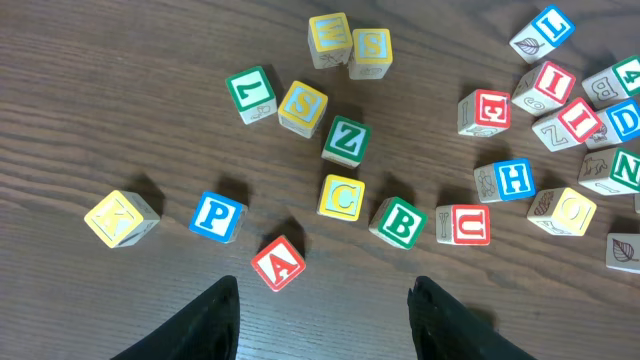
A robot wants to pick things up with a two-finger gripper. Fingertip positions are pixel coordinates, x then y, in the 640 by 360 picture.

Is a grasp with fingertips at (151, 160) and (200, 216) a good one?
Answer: No

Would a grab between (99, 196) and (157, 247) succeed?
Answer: Yes

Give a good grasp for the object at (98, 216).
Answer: [[99, 181], [164, 257]]

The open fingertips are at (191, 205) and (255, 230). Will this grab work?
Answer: Yes

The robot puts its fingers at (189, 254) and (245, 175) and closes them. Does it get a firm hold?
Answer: Yes

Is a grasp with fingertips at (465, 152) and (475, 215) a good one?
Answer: No

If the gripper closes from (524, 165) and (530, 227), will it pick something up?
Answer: No

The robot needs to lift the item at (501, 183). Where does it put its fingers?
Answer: [[481, 145], [509, 222]]

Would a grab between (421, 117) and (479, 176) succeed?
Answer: No

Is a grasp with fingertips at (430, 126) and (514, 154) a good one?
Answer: No

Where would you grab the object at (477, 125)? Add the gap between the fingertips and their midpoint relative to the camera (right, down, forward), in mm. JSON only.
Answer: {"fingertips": [[449, 88], [507, 143]], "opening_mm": 70, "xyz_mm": [137, -57, 284]}

